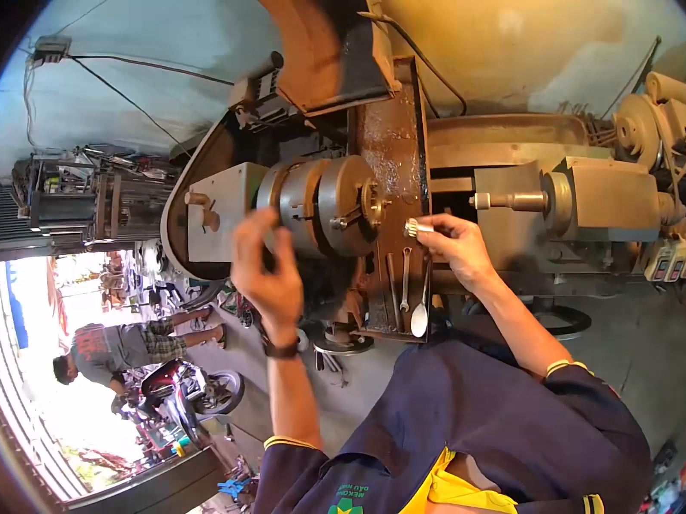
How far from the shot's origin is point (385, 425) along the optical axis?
1.112 ft

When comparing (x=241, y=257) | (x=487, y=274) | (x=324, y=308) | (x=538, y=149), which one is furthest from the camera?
(x=324, y=308)

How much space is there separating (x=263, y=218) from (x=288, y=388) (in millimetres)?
229

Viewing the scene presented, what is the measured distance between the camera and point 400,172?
1.758 ft

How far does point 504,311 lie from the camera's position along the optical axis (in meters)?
0.299

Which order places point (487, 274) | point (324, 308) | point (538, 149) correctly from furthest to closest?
point (324, 308), point (538, 149), point (487, 274)

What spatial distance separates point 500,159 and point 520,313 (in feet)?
1.123

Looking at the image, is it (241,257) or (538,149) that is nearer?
(241,257)

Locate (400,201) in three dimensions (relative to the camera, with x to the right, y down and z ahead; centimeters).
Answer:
(12.2, -11.9, 54.1)

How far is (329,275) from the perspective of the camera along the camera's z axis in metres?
0.625

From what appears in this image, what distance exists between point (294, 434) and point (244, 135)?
72.1 cm

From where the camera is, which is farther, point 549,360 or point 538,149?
point 538,149

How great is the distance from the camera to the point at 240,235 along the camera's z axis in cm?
26.4

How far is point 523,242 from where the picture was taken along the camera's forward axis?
42.1cm

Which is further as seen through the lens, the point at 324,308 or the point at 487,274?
the point at 324,308

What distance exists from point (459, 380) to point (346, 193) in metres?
0.310

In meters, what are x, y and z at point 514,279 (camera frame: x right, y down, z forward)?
(0.349, 0.047, 0.455)

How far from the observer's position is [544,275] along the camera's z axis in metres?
0.408

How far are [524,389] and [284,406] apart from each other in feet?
1.082

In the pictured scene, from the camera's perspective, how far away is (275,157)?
70.4 cm

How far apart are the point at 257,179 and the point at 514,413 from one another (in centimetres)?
48.2

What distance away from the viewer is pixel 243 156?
0.681 m

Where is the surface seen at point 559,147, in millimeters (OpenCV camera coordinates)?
(422, -220, 353)
